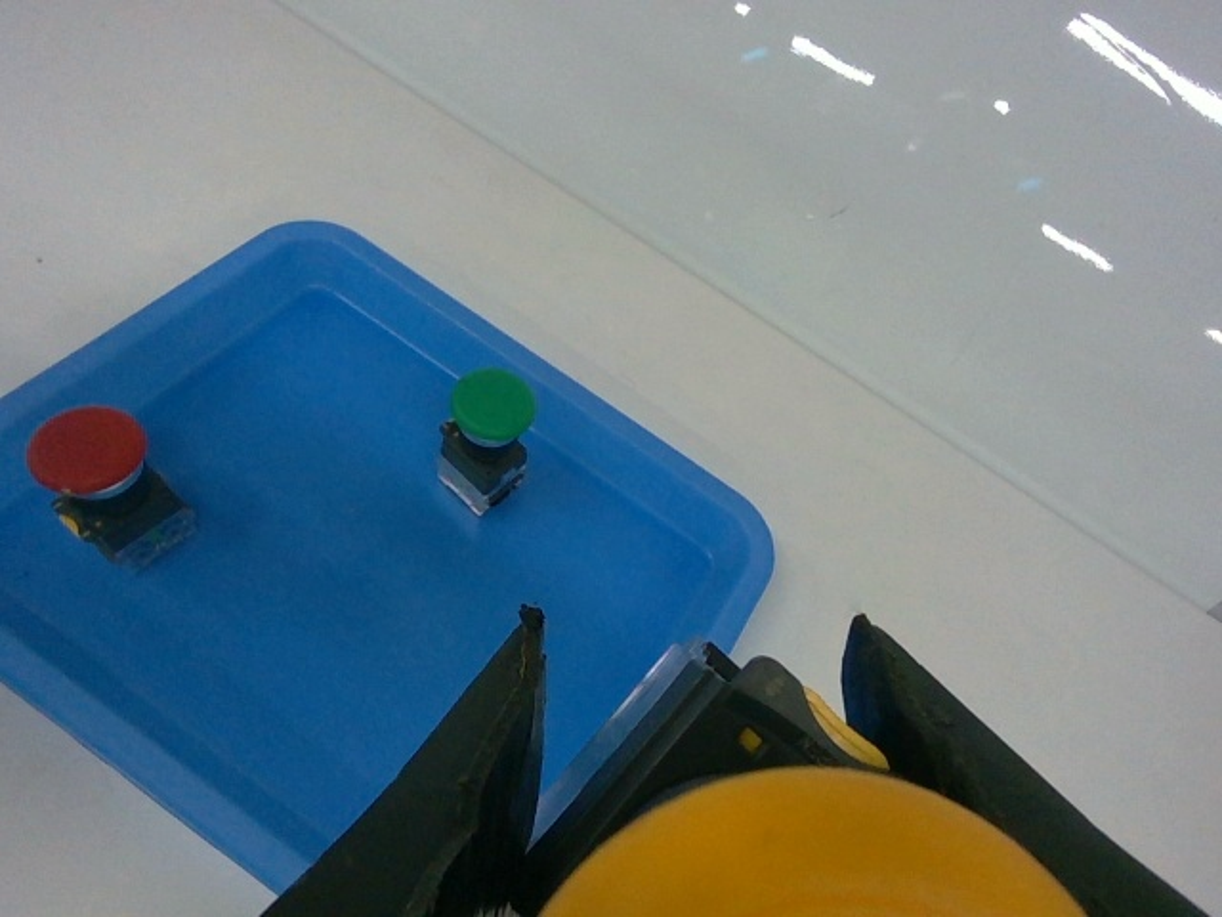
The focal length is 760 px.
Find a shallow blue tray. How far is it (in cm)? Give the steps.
Pixel: (260, 677)
Edge pixels: (152, 796), (509, 338)
Apparent size = √((509 - 152)² + (796 - 338)²) = 581 px
Real size ≈ 25.8 cm
Distance from the camera = focal length × real size / apparent size = 760 × 25.8 / 581 = 33.7 cm
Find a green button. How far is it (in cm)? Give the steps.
Pixel: (489, 402)
Edge pixels: (451, 406), (535, 406)
Apparent size = 535 - 451 = 84 px
Real size ≈ 3.6 cm
Distance from the camera = focal length × real size / apparent size = 760 × 3.6 / 84 = 32.6 cm
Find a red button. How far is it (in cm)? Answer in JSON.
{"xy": [86, 449], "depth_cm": 28.0}
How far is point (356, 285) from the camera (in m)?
0.42
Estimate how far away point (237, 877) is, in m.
0.29
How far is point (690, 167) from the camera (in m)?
0.52
